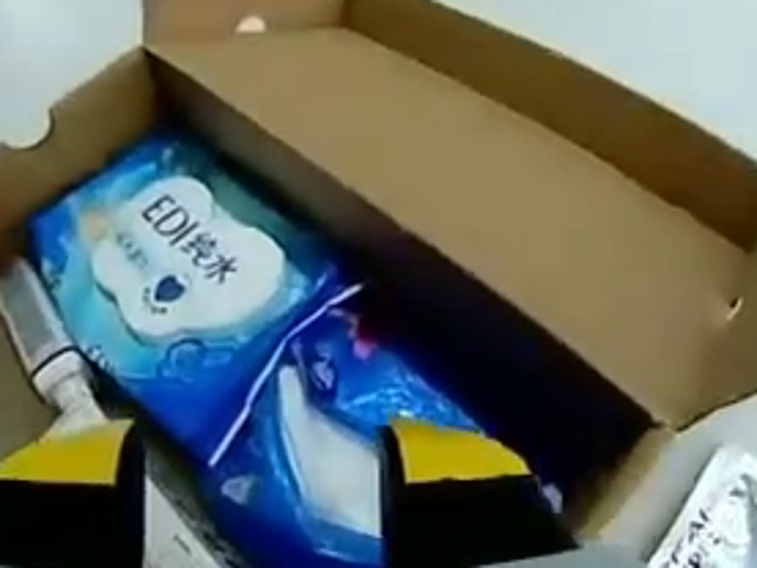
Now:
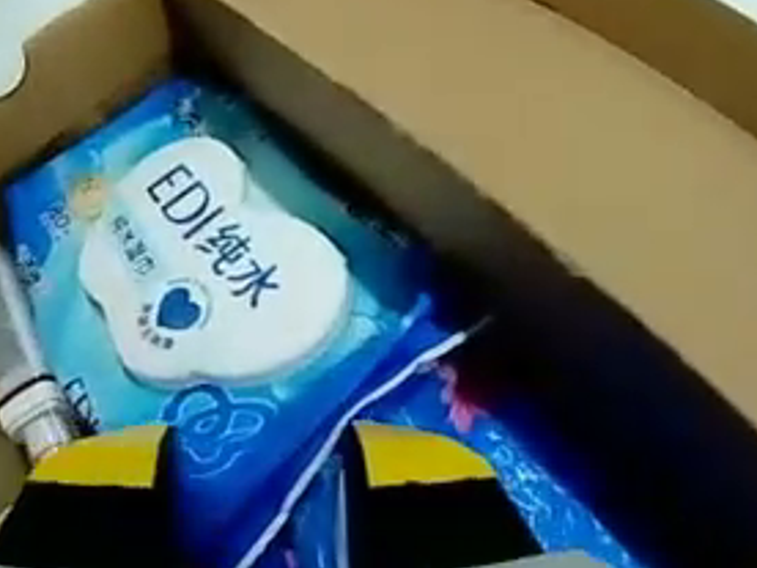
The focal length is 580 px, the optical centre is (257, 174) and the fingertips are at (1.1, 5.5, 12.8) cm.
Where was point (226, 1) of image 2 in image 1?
[200, 81]
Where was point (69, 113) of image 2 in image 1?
[81, 160]
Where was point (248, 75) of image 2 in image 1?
[214, 132]
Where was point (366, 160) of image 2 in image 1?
[300, 190]
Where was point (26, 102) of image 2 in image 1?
[49, 152]
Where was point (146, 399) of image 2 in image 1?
[146, 353]
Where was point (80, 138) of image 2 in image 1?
[88, 180]
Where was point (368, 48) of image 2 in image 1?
[305, 112]
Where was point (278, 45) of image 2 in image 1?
[235, 112]
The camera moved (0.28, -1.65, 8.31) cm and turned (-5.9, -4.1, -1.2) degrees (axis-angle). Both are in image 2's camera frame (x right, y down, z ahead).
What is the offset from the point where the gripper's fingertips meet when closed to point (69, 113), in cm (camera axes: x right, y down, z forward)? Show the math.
Same point in image 1: (81, 160)
Lens distortion: small
With the camera's turn undone = (81, 160) rotated by (5.9, 4.1, 1.2) degrees = (125, 97)
Shift in x = 125 - 69 = 56 px
Pixels from centre = 125 - 257 = -132 px
Depth = (focal length × move right - pixels from centre × move ahead) / shift = (580 × 0.28 - (-132) × 8.31) / 56 = (162.4 - (-1096.92)) / 56 = 1259.32 / 56 = 22.5 cm
Right of the camera ≈ -7.6 cm
Down from the camera ≈ -2.5 cm
Offset = (right, down, depth) - fingertips = (-7.6, -2.5, 22.5) - (1.1, 5.5, 12.8) = (-8.7, -8.0, 9.7) cm
Between the fingers? no
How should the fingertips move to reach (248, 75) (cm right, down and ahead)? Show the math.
Same point in image 1: (214, 132)
Lens distortion: small
With the camera's turn undone = (214, 132) rotated by (5.9, 4.1, 1.2) degrees = (257, 71)
Shift in x = 257 - 248 = 9 px, too small to triangulate
Depth ≈ 19.4 cm
Right of the camera = (x - centre x) × depth / focal length = (248 - 257) × 19.4 / 580 = -0.3 cm
Down from the camera = (y - centre y) × depth / focal length = (75 - 174) × 19.4 / 580 = -3.3 cm
Offset = (right, down, depth) - fingertips = (-0.3, -3.3, 19.4) - (1.1, 5.5, 12.8) = (-1.4, -8.8, 6.6) cm
Between the fingers? no
